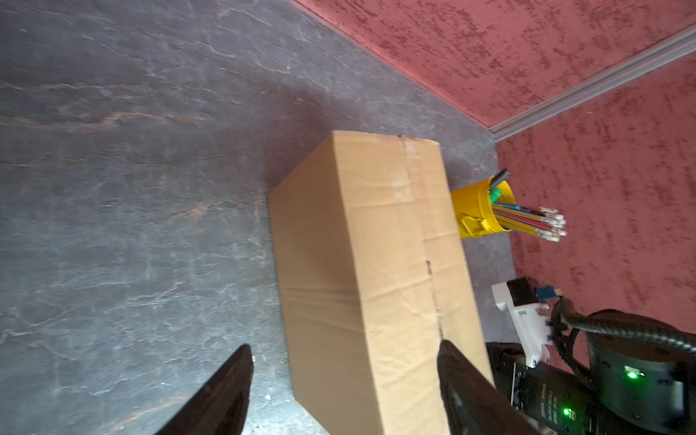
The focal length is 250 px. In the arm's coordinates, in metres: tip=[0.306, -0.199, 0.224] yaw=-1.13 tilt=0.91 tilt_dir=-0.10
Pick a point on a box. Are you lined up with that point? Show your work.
Box: at (375, 283)
Spot straight below the gripper: (233, 316)
Gap right in the picture ≈ 0.059 m
Gap up in the picture ≈ 0.029 m
Picture right, in the arm's axes = (cos(yaw), sin(yaw)) = (cos(-1.13), sin(-1.13)) = (0.427, -0.904)
Picture up, in the arm's axes = (-sin(yaw), cos(yaw)) = (0.904, 0.427)
Move = gap right * picture right + gap up * picture up = 0.059 * (0.427, -0.904) + 0.029 * (0.904, 0.427) = (0.051, -0.041) m
Target = tip + move = (0.306, -0.199) + (0.051, -0.041) = (0.357, -0.240) m
Length of the move = sqrt(0.051^2 + (-0.041)^2) = 0.065 m
Lined up (within 0.02 m)? 0.065 >= 0.02, so no
